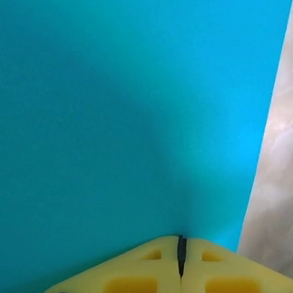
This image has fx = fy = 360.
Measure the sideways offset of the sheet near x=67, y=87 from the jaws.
left 1.9cm
